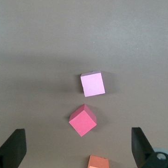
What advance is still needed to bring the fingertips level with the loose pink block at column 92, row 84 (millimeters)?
348mm.

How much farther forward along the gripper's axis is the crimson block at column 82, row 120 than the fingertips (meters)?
0.34m.

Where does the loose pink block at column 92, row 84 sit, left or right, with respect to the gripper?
Right.

